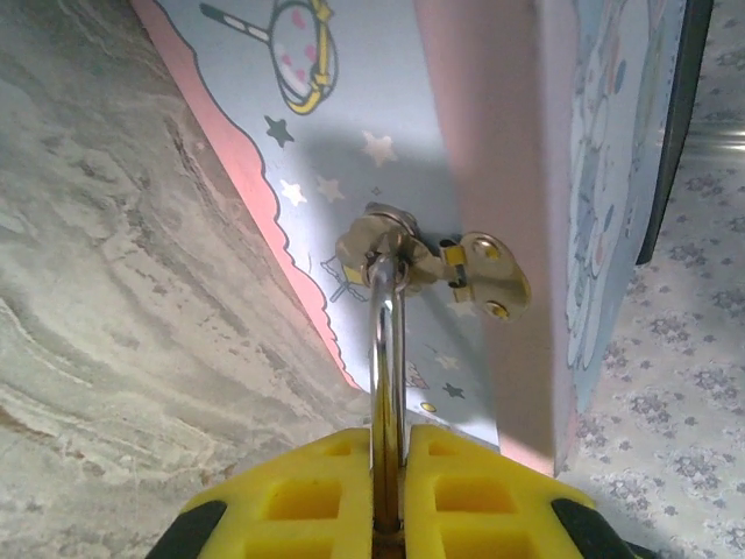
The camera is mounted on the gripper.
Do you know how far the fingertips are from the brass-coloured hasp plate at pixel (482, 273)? roughly 0.042 metres
